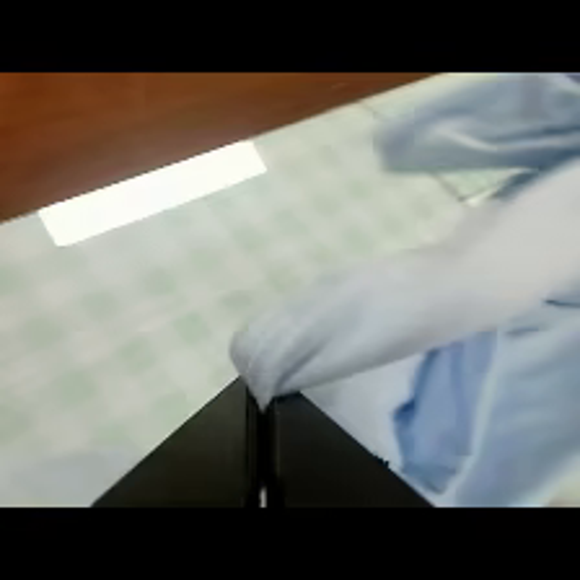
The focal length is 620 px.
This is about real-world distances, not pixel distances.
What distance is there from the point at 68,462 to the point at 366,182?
61.1 centimetres

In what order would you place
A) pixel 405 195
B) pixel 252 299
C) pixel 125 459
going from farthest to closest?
pixel 405 195 → pixel 252 299 → pixel 125 459

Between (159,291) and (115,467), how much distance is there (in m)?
0.22

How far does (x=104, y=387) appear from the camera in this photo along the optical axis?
0.68 meters

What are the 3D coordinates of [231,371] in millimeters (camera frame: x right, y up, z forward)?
(-45, -85, 737)

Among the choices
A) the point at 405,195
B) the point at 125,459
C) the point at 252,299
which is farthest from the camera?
the point at 405,195

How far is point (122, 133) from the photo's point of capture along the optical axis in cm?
95.5

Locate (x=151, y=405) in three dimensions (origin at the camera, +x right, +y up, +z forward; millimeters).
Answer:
(-131, -116, 687)

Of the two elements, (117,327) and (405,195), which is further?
(405,195)

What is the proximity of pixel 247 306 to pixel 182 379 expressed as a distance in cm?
13.3

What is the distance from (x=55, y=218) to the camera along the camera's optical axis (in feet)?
2.56

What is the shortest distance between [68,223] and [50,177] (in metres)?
0.13

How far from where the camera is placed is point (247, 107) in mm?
1072

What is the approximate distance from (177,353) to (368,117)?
1.909ft

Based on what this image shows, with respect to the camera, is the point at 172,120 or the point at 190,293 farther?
the point at 172,120

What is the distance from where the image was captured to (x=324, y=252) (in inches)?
34.55

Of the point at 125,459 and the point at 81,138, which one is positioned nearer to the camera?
the point at 125,459

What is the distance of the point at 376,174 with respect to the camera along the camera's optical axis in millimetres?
999

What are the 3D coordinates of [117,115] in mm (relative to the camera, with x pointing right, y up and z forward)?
(-238, 289, 972)

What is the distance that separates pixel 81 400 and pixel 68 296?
0.429 ft

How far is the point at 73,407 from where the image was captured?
26.03 inches

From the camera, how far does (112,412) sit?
670mm

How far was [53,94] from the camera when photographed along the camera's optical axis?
37.58 inches
